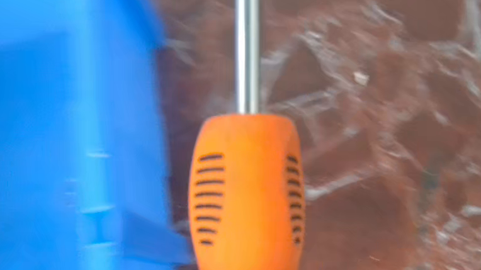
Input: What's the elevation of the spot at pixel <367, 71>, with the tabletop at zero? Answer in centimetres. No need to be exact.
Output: 0 centimetres
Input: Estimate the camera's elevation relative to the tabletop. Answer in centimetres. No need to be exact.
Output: 25 centimetres
